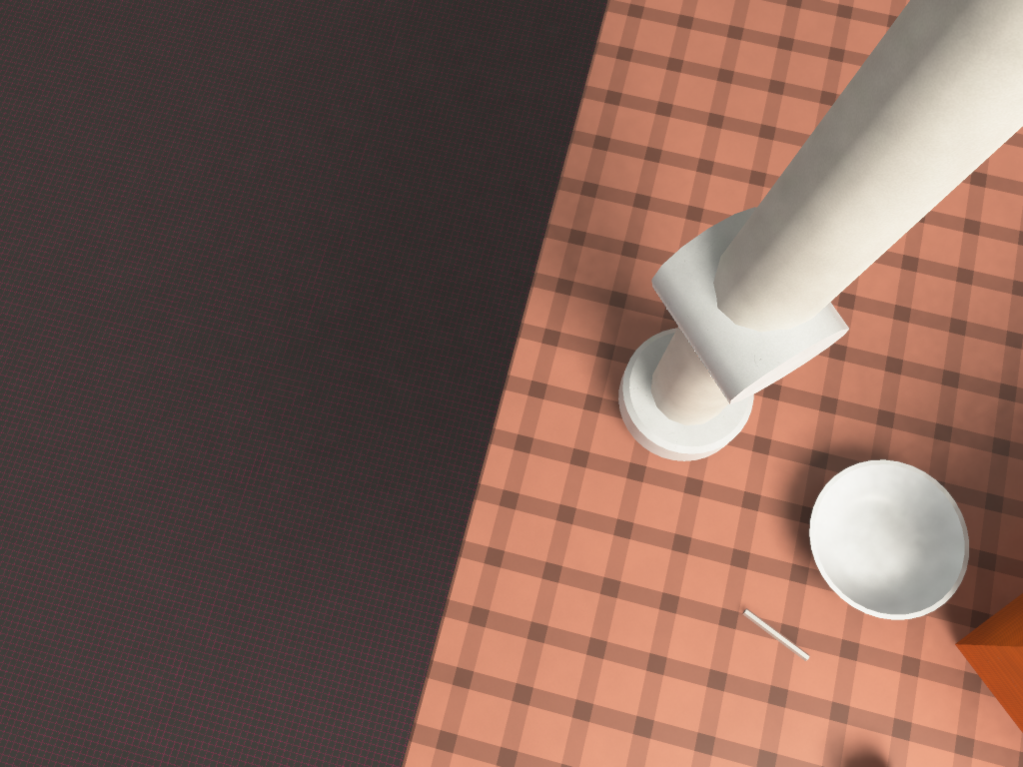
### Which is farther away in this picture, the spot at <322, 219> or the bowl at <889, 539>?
spot at <322, 219>

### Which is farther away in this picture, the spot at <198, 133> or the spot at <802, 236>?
spot at <198, 133>

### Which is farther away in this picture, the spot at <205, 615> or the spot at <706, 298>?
spot at <205, 615>

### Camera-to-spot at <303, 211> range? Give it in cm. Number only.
166

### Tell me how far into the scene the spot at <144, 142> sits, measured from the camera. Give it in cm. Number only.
170

